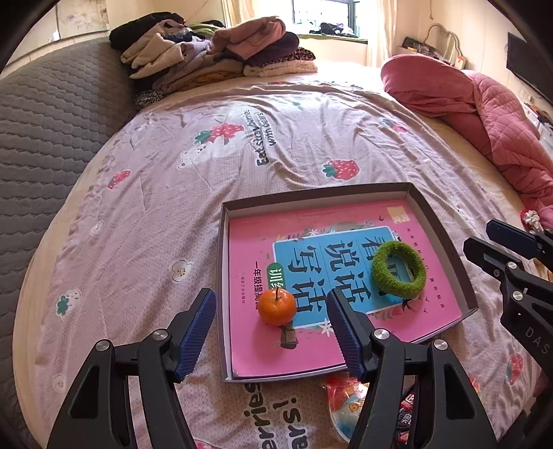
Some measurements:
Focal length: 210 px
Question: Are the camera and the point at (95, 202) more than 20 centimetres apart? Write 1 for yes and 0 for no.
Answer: 1

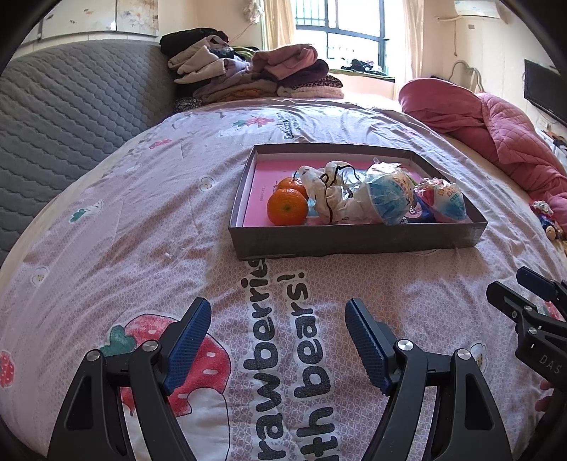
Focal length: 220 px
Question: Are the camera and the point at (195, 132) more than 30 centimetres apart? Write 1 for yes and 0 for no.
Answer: 1

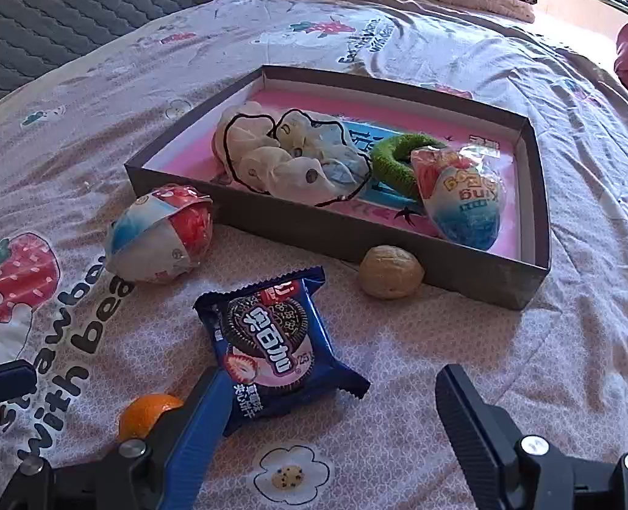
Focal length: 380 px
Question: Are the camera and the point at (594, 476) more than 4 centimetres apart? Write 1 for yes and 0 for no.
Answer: 1

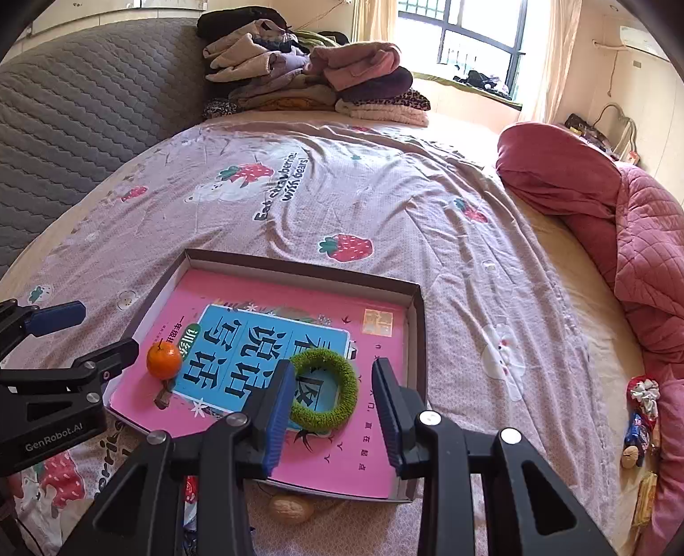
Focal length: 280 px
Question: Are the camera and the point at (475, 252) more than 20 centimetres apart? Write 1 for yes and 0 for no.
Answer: 1

